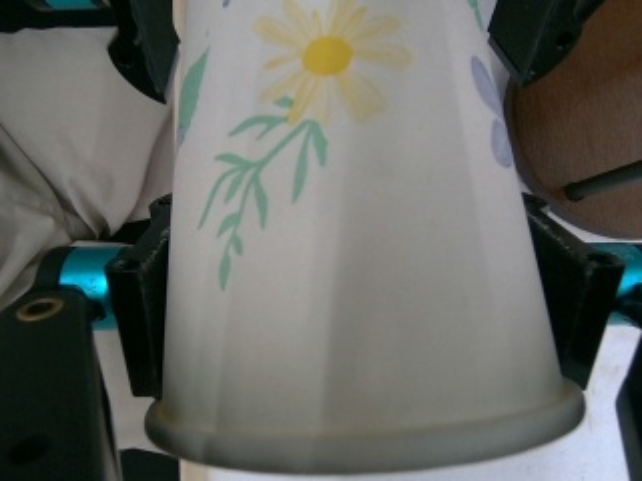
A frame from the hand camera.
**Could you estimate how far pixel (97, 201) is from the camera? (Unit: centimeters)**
36.3 centimeters

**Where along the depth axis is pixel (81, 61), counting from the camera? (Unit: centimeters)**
36.5 centimeters

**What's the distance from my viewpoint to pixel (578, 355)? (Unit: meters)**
0.078 meters

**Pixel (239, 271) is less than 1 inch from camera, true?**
No

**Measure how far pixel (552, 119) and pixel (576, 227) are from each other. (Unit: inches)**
1.9 inches

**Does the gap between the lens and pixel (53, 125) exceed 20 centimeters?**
Yes

